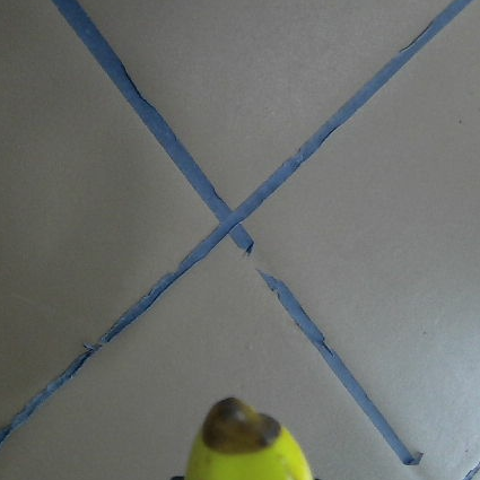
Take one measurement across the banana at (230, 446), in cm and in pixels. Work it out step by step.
Actual span: about 2.5 cm
Edges: (192, 446), (299, 446)
Span in the image = 299 - 192 = 107 px
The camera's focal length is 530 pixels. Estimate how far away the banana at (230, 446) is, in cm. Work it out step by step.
Distance from the camera = focal length * actual span / span in the image = 530 * 2.5 / 107 = 12.4 cm
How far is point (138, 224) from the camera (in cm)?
29.8
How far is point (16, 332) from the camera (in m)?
0.283
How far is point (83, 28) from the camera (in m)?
0.259
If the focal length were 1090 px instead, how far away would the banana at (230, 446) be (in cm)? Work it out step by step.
Distance from the camera = focal length * actual span / span in the image = 1090 * 2.5 / 107 = 25.5 cm
